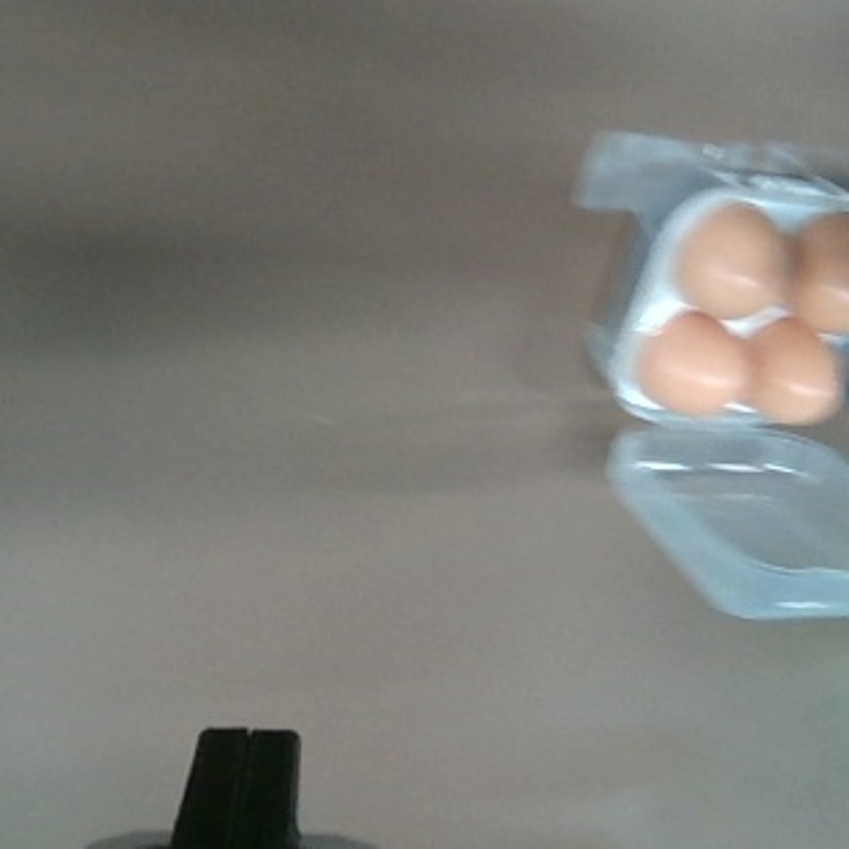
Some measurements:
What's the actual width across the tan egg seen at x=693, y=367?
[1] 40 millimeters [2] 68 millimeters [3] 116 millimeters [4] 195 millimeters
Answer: [1] 40 millimeters
